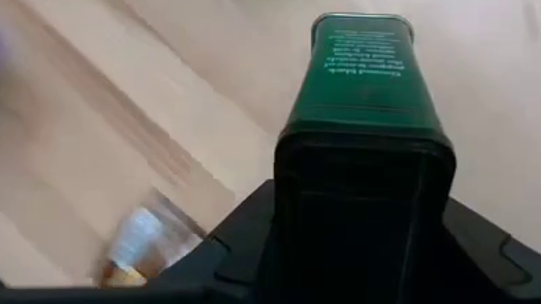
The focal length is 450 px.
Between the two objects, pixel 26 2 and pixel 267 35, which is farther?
pixel 26 2

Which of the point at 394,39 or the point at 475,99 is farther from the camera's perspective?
the point at 475,99

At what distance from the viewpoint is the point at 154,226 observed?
1.017 ft

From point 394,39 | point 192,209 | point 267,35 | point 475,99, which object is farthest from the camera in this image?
point 192,209

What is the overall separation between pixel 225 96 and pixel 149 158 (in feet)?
0.229

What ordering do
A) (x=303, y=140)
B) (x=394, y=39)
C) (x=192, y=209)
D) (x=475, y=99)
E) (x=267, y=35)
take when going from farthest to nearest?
(x=192, y=209), (x=267, y=35), (x=475, y=99), (x=394, y=39), (x=303, y=140)

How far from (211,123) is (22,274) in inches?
7.73

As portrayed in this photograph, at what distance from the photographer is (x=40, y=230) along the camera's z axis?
1.133 ft

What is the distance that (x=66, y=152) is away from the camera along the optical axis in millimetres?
326

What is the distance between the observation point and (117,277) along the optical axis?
317mm

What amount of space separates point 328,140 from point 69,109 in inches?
11.34

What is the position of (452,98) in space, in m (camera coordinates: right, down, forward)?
(0.106, -0.031, 0.250)

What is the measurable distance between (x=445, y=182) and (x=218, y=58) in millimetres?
228

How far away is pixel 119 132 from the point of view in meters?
0.312

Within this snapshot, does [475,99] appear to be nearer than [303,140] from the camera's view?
No

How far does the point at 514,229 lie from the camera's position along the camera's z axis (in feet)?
0.837

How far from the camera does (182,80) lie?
0.960 feet

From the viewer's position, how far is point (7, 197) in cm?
34.7

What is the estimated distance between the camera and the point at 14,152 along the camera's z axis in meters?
0.338

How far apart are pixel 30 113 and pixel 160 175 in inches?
4.18

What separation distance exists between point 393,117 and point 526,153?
210mm

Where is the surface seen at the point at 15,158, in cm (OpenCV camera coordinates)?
(-18.4, 0.4, 33.9)

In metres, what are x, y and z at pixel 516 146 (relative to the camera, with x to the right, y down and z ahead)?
(0.142, -0.003, 0.246)
